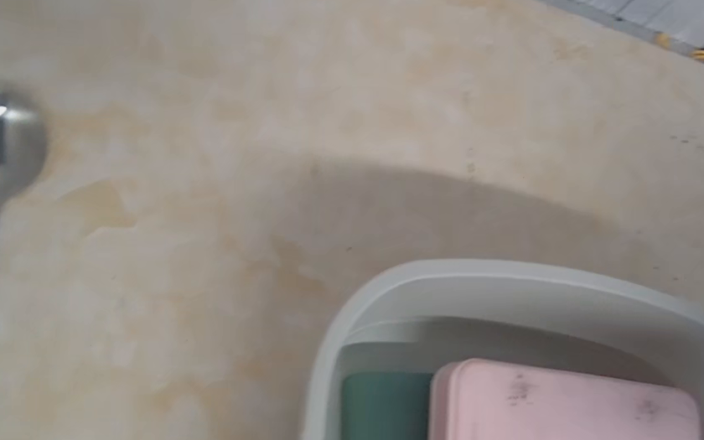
How far off is the point at (x=263, y=60) from whoever took this picture (cm)? 38.8 centimetres
For the log: distance between the point at (x=66, y=244) and the point at (x=98, y=138) (cm)? 6.2 centimetres
How much is the distance from the point at (x=38, y=105) to the point at (x=555, y=139) (cm)? 36.6 centimetres
Depth-wise, the point at (x=362, y=19) or the point at (x=66, y=244): which comes first? the point at (x=66, y=244)
